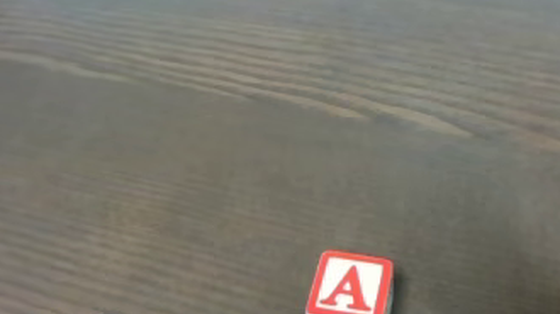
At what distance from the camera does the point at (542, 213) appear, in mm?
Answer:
262 mm
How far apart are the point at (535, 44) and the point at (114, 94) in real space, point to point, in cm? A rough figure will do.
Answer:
28 cm
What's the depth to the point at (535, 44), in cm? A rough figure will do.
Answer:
35 cm
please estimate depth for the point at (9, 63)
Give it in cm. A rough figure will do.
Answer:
41 cm
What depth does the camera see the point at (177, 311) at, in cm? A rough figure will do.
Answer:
26 cm
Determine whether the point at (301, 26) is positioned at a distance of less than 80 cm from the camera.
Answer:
Yes
